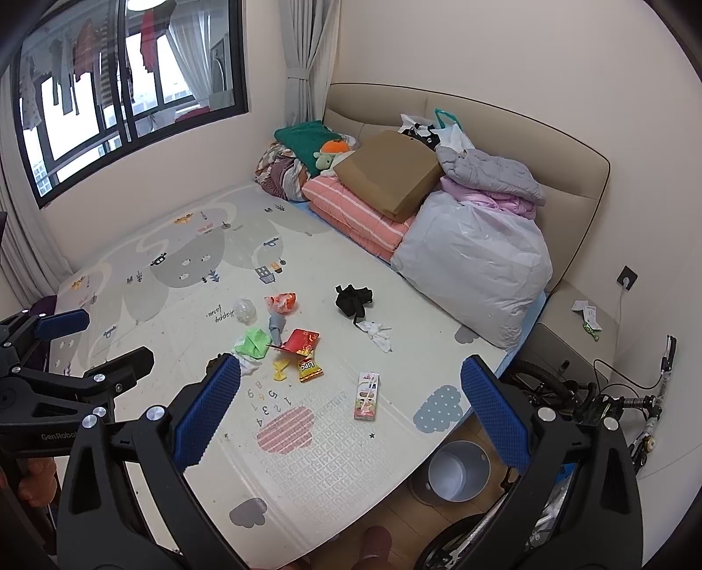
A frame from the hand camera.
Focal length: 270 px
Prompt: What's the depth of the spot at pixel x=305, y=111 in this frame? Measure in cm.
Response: 151.1 centimetres.

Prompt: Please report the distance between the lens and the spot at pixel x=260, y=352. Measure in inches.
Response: 29.0 inches.

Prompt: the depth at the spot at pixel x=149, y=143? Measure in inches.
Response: 44.0 inches.

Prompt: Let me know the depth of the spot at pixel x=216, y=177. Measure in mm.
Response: 1502 millimetres.

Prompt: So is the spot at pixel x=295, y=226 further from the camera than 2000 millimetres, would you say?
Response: Nope.

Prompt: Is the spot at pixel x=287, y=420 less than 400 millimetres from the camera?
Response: Nope.

